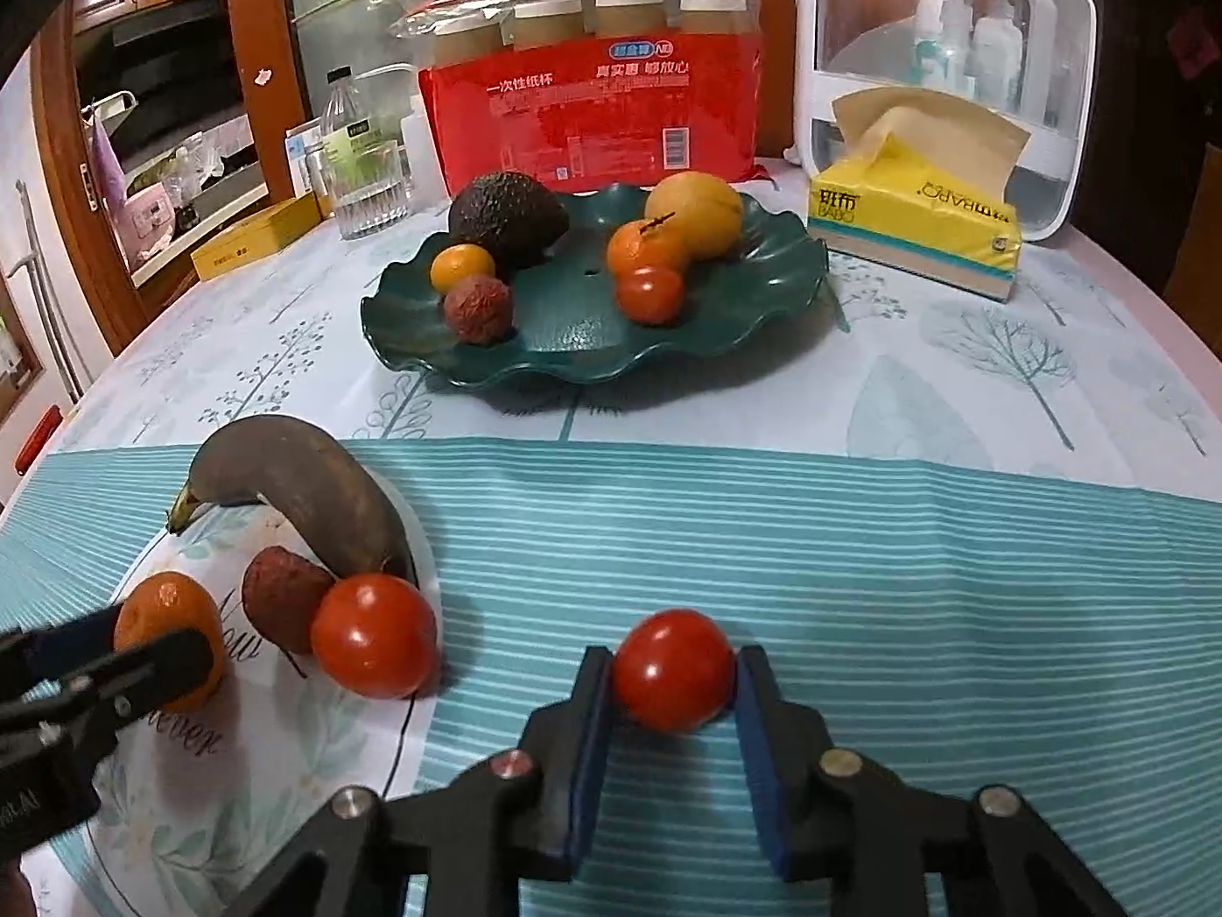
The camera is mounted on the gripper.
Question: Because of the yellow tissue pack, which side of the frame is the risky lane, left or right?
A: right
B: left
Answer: A

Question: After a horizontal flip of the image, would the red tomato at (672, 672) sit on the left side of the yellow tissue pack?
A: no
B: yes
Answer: A

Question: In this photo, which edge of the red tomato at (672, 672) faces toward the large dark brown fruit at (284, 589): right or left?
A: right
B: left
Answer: B

